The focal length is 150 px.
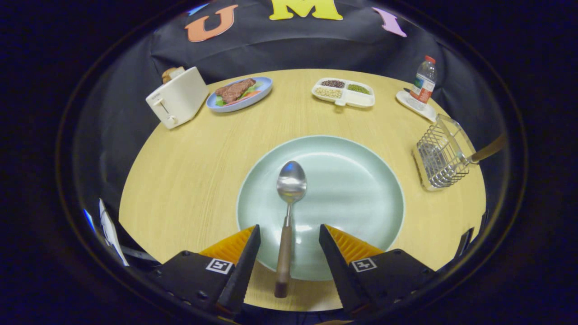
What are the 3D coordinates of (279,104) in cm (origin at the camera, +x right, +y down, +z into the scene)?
(-3.1, -16.1, 30.6)

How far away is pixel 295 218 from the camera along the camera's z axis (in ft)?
0.530

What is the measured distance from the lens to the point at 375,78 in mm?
422

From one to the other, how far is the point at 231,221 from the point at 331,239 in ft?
0.419

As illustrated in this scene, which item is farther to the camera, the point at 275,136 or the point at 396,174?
the point at 275,136

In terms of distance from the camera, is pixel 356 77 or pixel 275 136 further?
pixel 356 77

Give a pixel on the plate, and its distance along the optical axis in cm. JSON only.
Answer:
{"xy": [361, 198], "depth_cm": 16.5}

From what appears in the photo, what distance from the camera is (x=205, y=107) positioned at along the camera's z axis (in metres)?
0.350

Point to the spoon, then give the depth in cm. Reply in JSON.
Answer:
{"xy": [289, 212], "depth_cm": 15.9}

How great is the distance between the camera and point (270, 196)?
6.97 inches

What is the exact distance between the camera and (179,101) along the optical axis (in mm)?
244

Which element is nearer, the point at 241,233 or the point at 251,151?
the point at 241,233

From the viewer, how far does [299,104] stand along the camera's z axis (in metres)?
0.302

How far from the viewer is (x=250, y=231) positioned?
0.414ft

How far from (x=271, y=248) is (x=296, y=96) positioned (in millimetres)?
361

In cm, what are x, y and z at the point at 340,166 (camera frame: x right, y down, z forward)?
(6.6, 0.0, 19.4)

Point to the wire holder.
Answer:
(440, 157)

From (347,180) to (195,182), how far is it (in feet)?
0.776

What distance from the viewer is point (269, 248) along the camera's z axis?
0.443ft

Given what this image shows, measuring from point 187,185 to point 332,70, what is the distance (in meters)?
0.666

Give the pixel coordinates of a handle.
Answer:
(487, 151)
